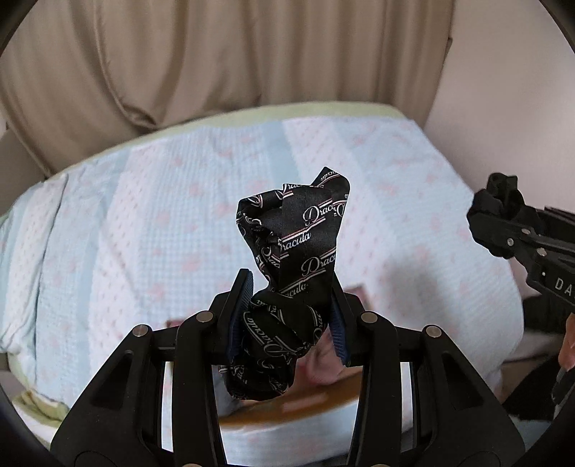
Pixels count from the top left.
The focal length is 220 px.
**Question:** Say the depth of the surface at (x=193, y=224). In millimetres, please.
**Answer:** 545 millimetres.

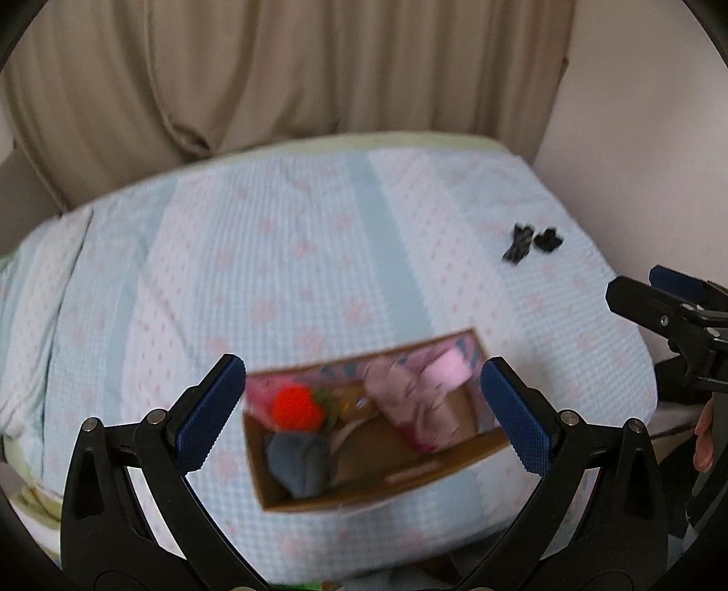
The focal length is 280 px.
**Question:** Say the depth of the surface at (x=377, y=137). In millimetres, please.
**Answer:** 805 millimetres.

